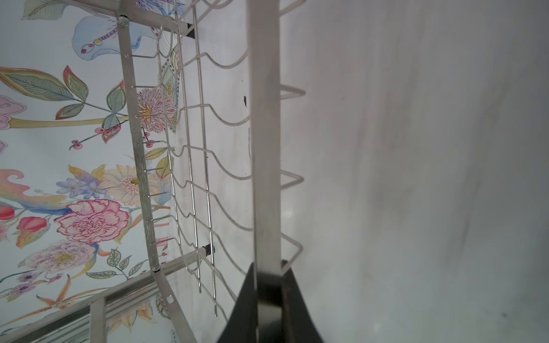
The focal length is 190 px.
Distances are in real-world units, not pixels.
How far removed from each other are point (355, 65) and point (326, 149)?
5.2cm

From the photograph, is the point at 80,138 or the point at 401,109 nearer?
the point at 401,109

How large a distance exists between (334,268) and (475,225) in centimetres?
8.8

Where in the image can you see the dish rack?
(264, 149)

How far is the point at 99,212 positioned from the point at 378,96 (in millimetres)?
607

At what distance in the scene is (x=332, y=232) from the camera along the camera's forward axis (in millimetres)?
144

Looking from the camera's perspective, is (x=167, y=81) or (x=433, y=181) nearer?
(x=433, y=181)

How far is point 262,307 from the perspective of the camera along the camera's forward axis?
0.068m

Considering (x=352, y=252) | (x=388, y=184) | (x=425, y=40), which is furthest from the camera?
(x=352, y=252)

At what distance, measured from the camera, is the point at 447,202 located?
93mm

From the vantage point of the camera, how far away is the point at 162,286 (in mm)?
228

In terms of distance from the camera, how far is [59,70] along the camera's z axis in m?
0.290

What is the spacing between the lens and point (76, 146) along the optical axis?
0.360 meters

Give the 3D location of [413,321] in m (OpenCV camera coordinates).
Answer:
(0.085, 0.086, 0.111)

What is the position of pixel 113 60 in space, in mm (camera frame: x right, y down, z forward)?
(-255, -159, 319)

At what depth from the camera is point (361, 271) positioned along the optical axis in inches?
5.13

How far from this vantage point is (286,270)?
0.268ft

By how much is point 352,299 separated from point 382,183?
8.5 centimetres
